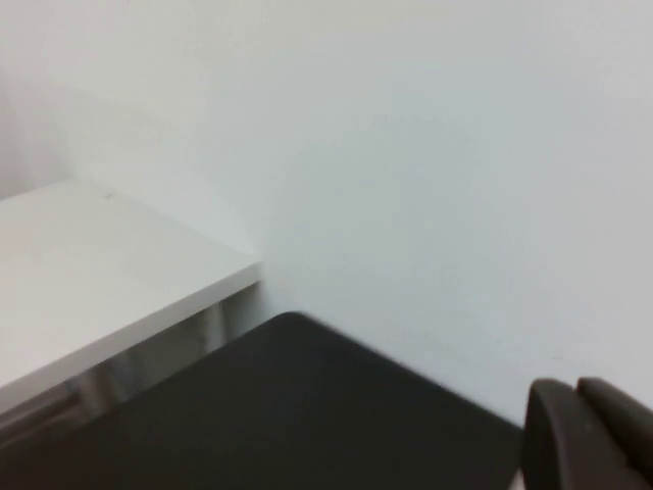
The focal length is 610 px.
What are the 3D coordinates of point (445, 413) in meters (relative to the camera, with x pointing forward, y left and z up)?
(0.657, -0.135, -0.172)

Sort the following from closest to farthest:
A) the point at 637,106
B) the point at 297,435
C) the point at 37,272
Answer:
the point at 637,106 < the point at 297,435 < the point at 37,272

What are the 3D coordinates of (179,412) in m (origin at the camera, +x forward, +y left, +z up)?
(0.680, 0.153, -0.176)

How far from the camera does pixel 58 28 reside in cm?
100.8

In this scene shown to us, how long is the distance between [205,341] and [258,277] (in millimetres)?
158

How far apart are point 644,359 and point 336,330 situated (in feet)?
1.269

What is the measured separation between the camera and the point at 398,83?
58.3cm

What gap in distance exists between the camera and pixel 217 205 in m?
0.909

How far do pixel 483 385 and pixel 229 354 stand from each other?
1.004 feet

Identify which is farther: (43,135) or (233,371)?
(43,135)

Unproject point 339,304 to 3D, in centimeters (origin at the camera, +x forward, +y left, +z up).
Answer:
(80.1, -2.7, -6.8)

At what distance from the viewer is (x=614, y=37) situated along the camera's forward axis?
0.441 meters

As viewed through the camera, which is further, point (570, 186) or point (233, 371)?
point (233, 371)

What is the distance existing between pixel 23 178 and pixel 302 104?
93.7cm

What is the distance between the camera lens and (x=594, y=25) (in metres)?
0.446

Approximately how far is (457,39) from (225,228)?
1.618 ft

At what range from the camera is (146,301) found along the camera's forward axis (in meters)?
0.813

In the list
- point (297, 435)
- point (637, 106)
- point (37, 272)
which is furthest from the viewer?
point (37, 272)

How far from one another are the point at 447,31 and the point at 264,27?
23.6cm

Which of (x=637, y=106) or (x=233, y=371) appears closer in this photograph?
(x=637, y=106)

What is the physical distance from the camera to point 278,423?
657mm

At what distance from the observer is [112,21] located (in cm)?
89.4

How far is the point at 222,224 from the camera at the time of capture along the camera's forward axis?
3.010ft
